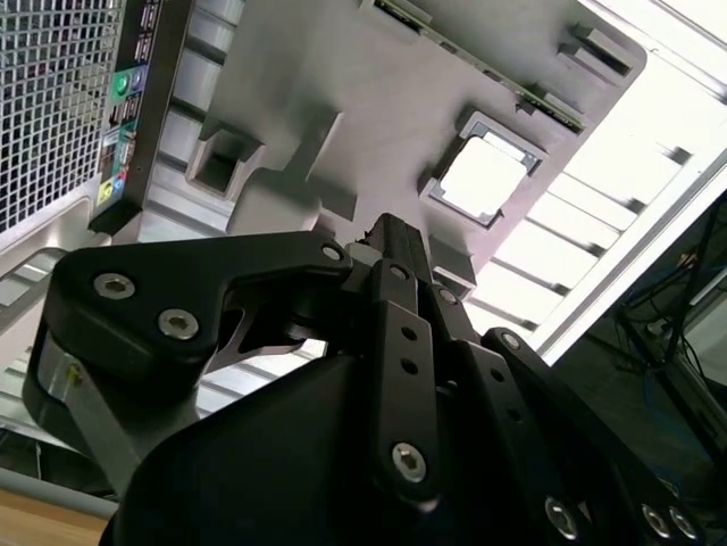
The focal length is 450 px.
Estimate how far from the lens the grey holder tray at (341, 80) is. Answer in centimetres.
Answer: Roughly 27.1 centimetres.
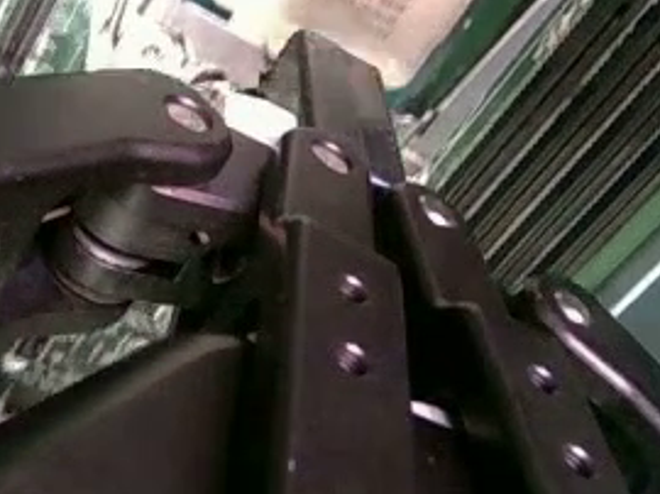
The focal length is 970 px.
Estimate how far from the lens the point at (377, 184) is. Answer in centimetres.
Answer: Roughly 13.2 centimetres.
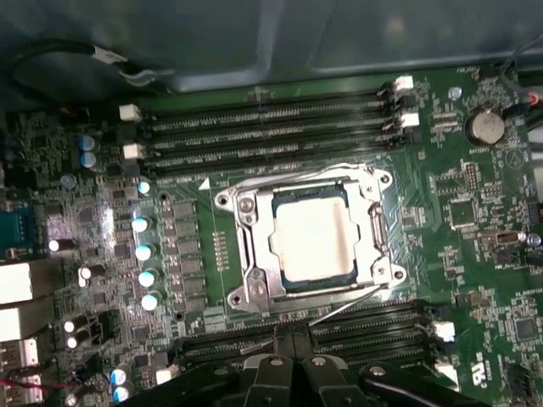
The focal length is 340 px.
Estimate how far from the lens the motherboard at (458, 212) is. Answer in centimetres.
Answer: Roughly 20.1 centimetres.
